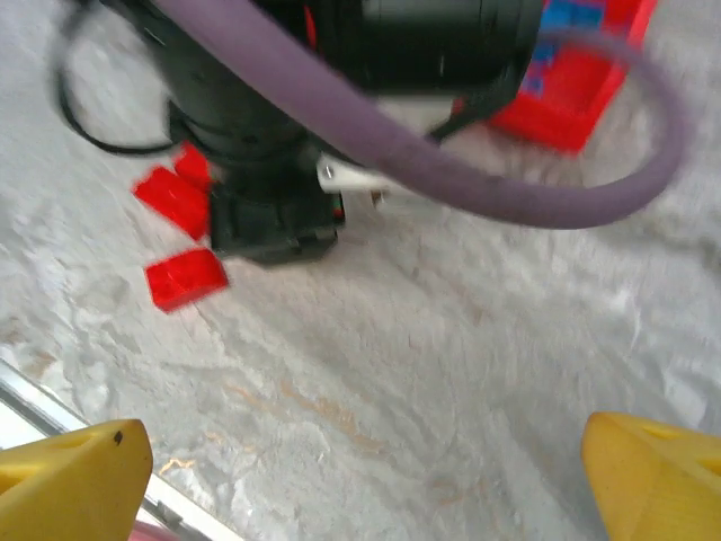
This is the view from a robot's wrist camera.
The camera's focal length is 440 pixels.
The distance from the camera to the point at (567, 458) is 26.1 cm.
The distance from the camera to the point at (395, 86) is 13.9 cm.
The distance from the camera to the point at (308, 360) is 29.1 cm.
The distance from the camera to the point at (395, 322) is 29.9 cm.
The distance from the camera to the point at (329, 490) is 26.0 cm.
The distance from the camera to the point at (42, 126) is 38.3 cm.
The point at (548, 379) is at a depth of 27.9 cm.
